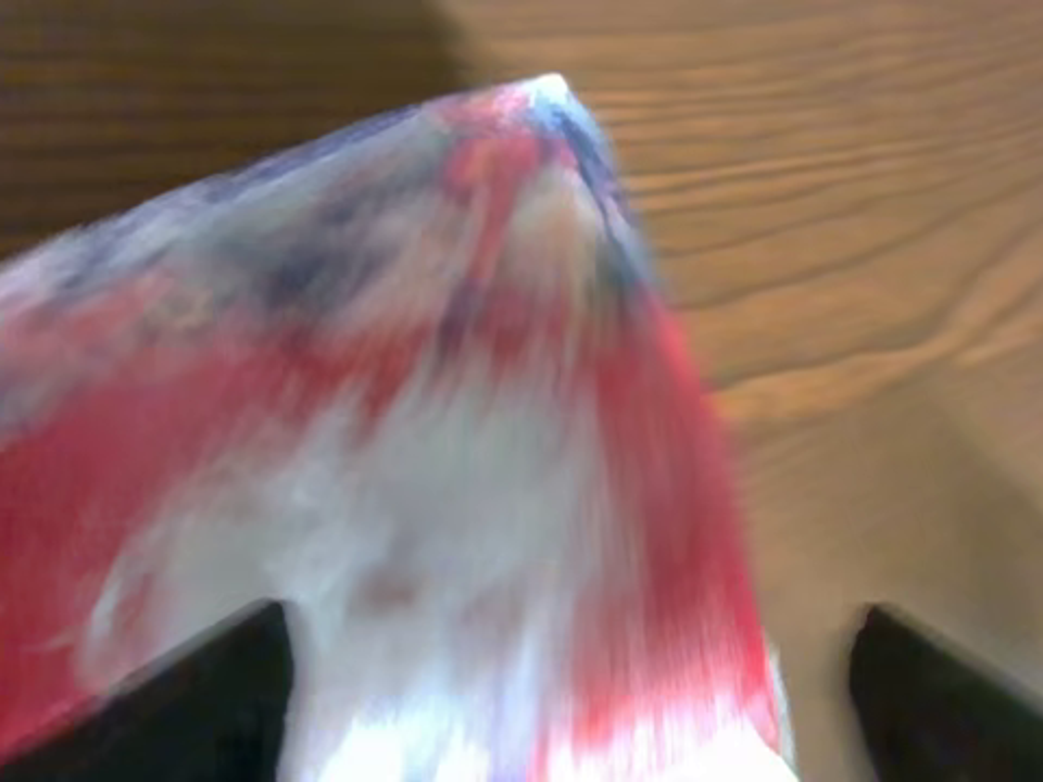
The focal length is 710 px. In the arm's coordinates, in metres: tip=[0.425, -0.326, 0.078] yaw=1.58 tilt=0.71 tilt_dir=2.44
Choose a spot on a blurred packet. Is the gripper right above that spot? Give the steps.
Blurred packet: at (368, 437)
Going straight down, the gripper lands at: (389, 550)
Gap right in the image ≈ -0.006 m
Gap up in the image ≈ 0.027 m
Image right, in the arm's axes = (cos(yaw), sin(yaw)) = (cos(1.58), sin(1.58)) = (-0.009, 1.000)
Image up, in the arm's axes = (-sin(yaw), cos(yaw)) = (-1.000, -0.009)
Move = gap right × image right + gap up × image up = -0.006 × (-0.009, 1.000) + 0.027 × (-1.000, -0.009) = (-0.027, -0.006) m
New position = tip + move = (0.425, -0.326) + (-0.027, -0.006) = (0.398, -0.332) m
Length of the move = √((-0.027)² + (-0.006)²) = 0.028 m
Lined up (within 0.02 m)? 0.028 ≥ 0.02, so no
